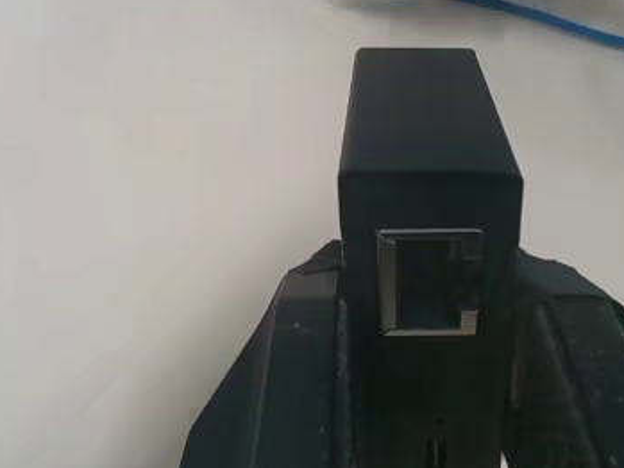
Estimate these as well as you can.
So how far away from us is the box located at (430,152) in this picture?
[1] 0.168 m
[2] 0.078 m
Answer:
2
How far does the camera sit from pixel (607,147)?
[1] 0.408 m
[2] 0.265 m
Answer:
2
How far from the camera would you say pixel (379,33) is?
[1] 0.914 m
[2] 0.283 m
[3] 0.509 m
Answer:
2
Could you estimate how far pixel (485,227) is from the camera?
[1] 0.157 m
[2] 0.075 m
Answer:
2
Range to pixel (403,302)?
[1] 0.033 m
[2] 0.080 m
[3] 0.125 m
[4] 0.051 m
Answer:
2
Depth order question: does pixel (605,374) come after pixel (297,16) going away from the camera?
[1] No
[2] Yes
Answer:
1
